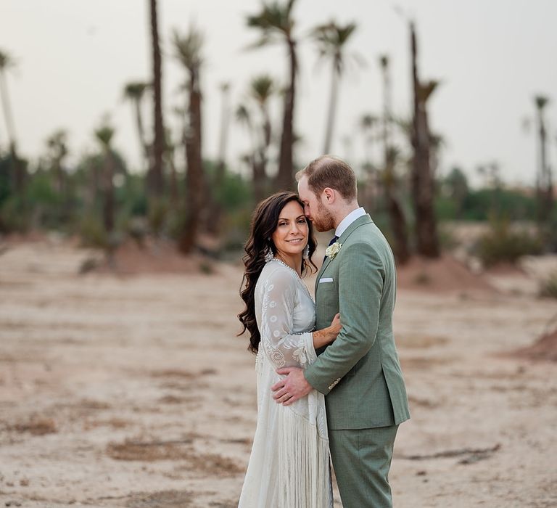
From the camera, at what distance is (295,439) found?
3.50 metres

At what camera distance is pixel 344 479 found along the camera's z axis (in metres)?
3.47

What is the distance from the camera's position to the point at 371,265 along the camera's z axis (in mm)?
3312

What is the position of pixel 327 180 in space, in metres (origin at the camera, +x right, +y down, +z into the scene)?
(0.19, -0.29, 3.43)

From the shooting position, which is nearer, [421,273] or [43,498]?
[43,498]

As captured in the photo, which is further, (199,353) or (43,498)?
(199,353)

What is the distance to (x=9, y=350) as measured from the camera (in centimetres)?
1152

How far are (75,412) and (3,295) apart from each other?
1120 centimetres

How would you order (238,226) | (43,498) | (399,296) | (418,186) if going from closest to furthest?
(43,498) < (399,296) < (418,186) < (238,226)

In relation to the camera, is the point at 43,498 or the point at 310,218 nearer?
the point at 310,218

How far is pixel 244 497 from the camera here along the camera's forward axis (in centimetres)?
362

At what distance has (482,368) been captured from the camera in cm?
1108

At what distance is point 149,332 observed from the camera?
45.4 feet

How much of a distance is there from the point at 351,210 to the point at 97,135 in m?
44.4

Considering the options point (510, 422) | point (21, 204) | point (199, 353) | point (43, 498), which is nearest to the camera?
point (43, 498)

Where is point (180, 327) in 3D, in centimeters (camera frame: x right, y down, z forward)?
(-164, 124, 1462)

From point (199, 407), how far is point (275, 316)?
5200mm

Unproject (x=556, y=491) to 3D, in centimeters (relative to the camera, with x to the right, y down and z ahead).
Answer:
(179, 153, 558)

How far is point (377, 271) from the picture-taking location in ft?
10.9

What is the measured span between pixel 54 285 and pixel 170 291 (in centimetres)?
288

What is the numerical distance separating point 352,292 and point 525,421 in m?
5.26

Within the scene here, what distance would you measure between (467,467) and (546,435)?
48.9 inches

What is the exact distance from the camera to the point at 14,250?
35.2 meters
